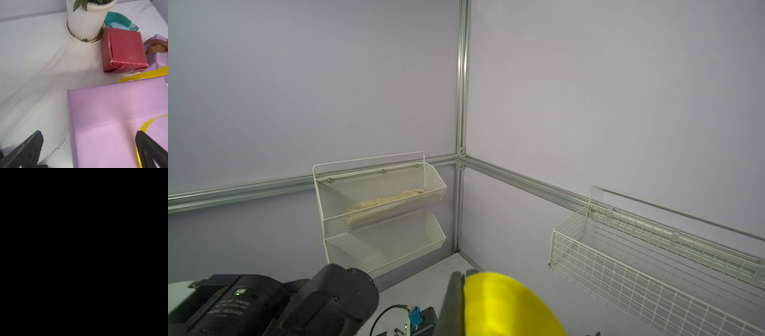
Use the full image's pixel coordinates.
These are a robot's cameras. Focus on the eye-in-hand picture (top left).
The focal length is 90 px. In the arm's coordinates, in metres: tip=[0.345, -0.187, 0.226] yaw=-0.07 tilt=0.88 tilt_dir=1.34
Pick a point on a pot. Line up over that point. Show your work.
Pot: pixel (86, 21)
Going straight down, the gripper lands at: (82, 131)
Error right in the picture ≈ 0.006 m
Error up in the picture ≈ 0.288 m
Picture right, in the arm's axes = (cos(yaw), sin(yaw)) = (cos(-0.07), sin(-0.07)) = (0.998, -0.070)
Picture up, in the arm's axes = (-sin(yaw), cos(yaw)) = (0.070, 0.998)
Move = error right × picture right + error up × picture up = 0.006 × (0.998, -0.070) + 0.288 × (0.070, 0.998) = (0.026, 0.287) m
New position = tip + move = (0.345, -0.187) + (0.026, 0.287) = (0.371, 0.100) m
Distance to move = √(0.026² + 0.287²) = 0.288 m
Already lined up (within 0.02 m)? 0.288 ≥ 0.02, so no
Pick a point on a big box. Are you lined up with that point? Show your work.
Big box: pixel (118, 109)
Going straight down, the gripper lands at: (82, 131)
Error right in the picture ≈ 0.070 m
Error up in the picture ≈ 0.036 m
Picture right, in the arm's axes = (cos(yaw), sin(yaw)) = (cos(-0.07), sin(-0.07)) = (0.998, -0.070)
Picture up, in the arm's axes = (-sin(yaw), cos(yaw)) = (0.070, 0.998)
Move = error right × picture right + error up × picture up = 0.070 × (0.998, -0.070) + 0.036 × (0.070, 0.998) = (0.072, 0.031) m
New position = tip + move = (0.345, -0.187) + (0.072, 0.031) = (0.417, -0.156) m
Distance to move = √(0.072² + 0.031²) = 0.078 m
Lined up (within 0.02 m)? 0.078 ≥ 0.02, so no
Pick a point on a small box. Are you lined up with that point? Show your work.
Small box: pixel (160, 60)
Going straight down, the gripper lands at: (82, 131)
Error right in the picture ≈ 0.268 m
Error up in the picture ≈ 0.200 m
Picture right, in the arm's axes = (cos(yaw), sin(yaw)) = (cos(-0.07), sin(-0.07)) = (0.998, -0.070)
Picture up, in the arm's axes = (-sin(yaw), cos(yaw)) = (0.070, 0.998)
Move = error right × picture right + error up × picture up = 0.268 × (0.998, -0.070) + 0.200 × (0.070, 0.998) = (0.281, 0.181) m
New position = tip + move = (0.345, -0.187) + (0.281, 0.181) = (0.626, -0.006) m
Distance to move = √(0.281² + 0.181²) = 0.334 m
Lined up (within 0.02 m)? 0.334 ≥ 0.02, so no
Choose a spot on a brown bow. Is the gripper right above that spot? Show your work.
Brown bow: pixel (167, 49)
Going straight down, the gripper lands at: (82, 131)
Error right in the picture ≈ 0.305 m
Error up in the picture ≈ 0.244 m
Picture right, in the arm's axes = (cos(yaw), sin(yaw)) = (cos(-0.07), sin(-0.07)) = (0.998, -0.070)
Picture up, in the arm's axes = (-sin(yaw), cos(yaw)) = (0.070, 0.998)
Move = error right × picture right + error up × picture up = 0.305 × (0.998, -0.070) + 0.244 × (0.070, 0.998) = (0.321, 0.222) m
New position = tip + move = (0.345, -0.187) + (0.321, 0.222) = (0.666, 0.035) m
Distance to move = √(0.321² + 0.222²) = 0.390 m
Lined up (within 0.02 m)? 0.390 ≥ 0.02, so no
